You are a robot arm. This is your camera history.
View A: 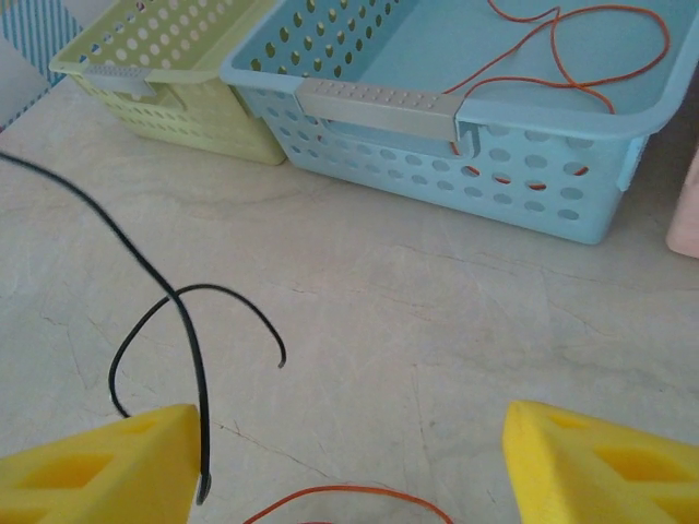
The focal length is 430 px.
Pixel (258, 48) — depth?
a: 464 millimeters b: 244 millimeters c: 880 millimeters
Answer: b
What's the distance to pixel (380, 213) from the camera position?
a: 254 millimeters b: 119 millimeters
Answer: a
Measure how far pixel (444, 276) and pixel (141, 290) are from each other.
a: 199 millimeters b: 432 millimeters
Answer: a
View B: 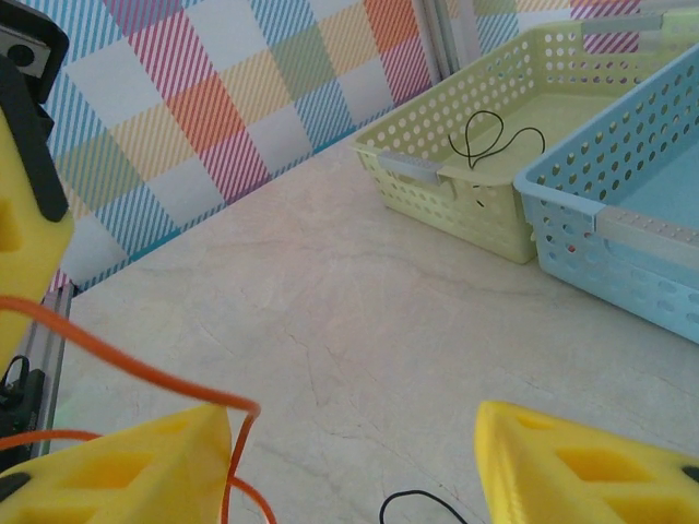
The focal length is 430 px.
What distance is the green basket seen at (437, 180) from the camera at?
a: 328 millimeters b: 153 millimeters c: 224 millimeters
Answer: a
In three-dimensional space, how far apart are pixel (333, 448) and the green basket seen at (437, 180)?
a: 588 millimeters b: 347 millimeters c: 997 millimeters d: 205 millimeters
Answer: d
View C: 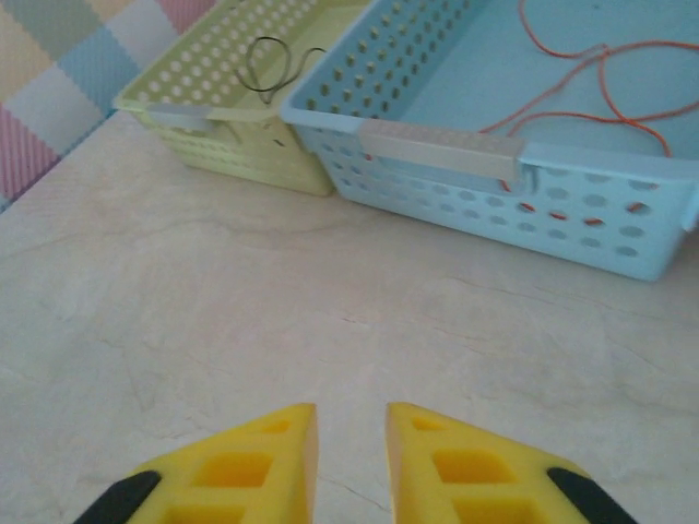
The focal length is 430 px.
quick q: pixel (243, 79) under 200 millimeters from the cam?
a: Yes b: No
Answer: b
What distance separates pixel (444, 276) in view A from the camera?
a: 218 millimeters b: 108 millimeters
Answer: a
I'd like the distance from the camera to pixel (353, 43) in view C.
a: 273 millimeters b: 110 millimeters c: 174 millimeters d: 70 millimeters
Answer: a
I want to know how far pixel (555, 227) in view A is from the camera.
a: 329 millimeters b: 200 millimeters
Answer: b
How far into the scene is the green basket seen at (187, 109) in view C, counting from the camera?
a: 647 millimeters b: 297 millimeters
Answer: b
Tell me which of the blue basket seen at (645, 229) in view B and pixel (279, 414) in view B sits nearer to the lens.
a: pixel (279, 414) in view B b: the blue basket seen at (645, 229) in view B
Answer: b
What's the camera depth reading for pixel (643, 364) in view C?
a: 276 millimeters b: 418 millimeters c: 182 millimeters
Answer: c
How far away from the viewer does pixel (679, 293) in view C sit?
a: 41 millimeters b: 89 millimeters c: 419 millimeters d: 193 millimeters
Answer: d
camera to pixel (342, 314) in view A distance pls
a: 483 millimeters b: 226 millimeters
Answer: b
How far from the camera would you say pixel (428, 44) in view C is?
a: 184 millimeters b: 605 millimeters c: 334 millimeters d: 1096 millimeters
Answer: c
